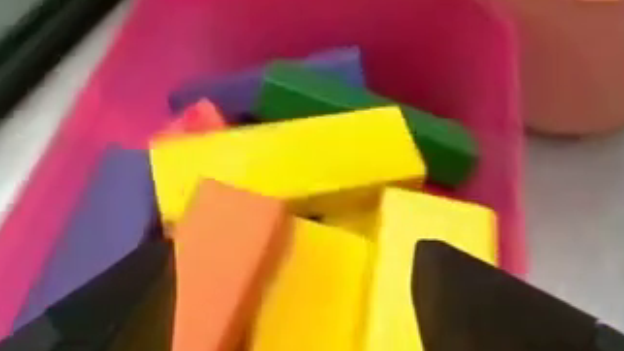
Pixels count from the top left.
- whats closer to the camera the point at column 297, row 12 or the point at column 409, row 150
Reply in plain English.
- Between the point at column 297, row 12 and the point at column 409, row 150, the one closer to the camera is the point at column 409, row 150.
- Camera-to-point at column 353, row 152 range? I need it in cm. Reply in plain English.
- Seen from the camera, the point at column 353, row 152 lies at a depth of 17.9 centimeters.
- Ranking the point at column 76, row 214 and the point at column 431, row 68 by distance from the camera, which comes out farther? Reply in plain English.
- For the point at column 76, row 214 versus the point at column 431, row 68, the deeper object is the point at column 431, row 68.
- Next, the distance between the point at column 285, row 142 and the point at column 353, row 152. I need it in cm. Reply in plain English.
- The point at column 285, row 142 and the point at column 353, row 152 sit about 1.9 centimeters from each other.
